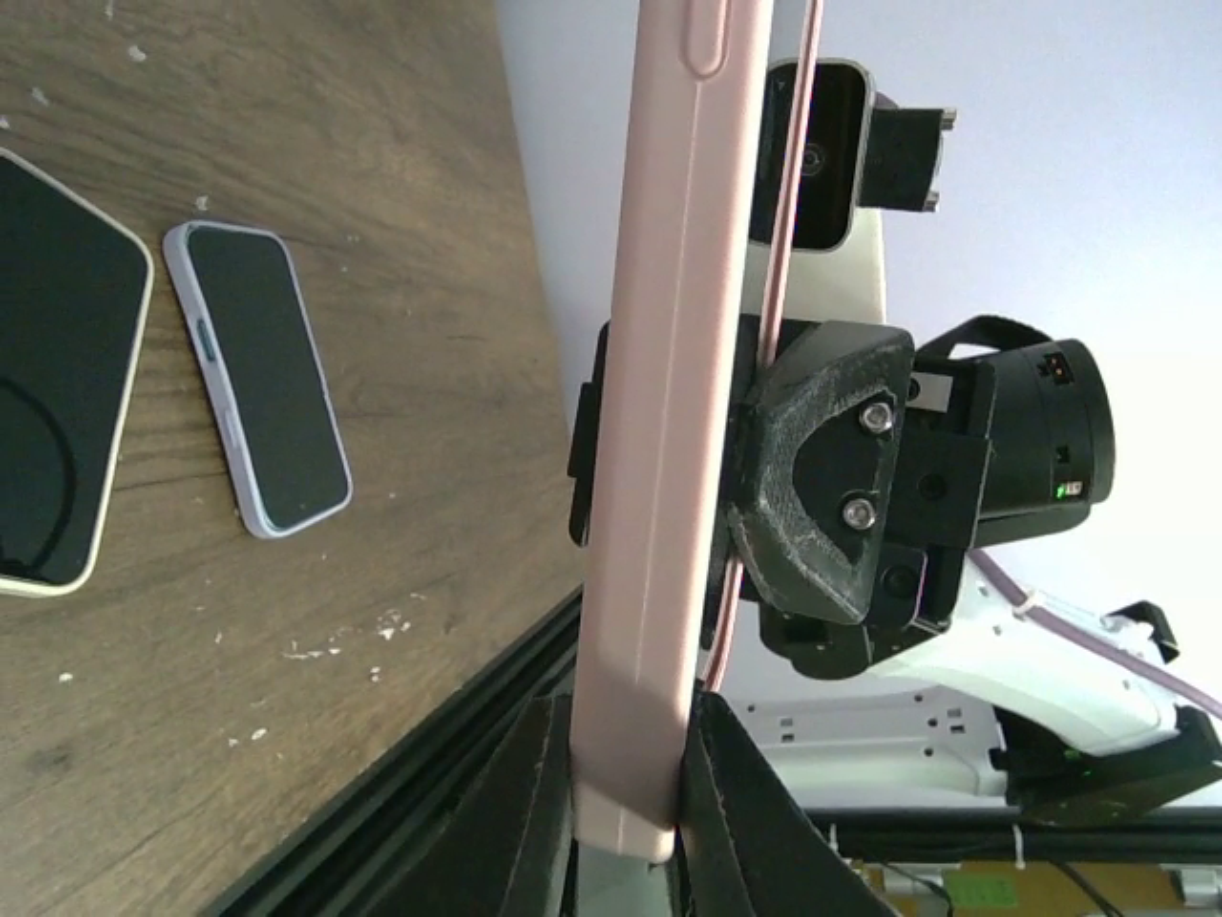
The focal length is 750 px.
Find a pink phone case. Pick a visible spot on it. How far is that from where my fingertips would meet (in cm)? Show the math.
Where the fingertips would meet: at (623, 737), depth ≈ 9.5 cm
Pink phone case: at (701, 48), depth ≈ 7.1 cm
Ahead = object depth − fingertip depth = 7.1 − 9.5 = -2.4 cm
Right of the fingertips ≈ 0.7 cm
Down from the fingertips ≈ -7.4 cm
Straight-line distance = √(ahead² + right² + down²) = √((-2.4)² + 0.7² + (-7.4)²) = 7.8 cm
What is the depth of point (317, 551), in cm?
40.6
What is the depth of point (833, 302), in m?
0.190
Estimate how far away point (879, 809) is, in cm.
77.7
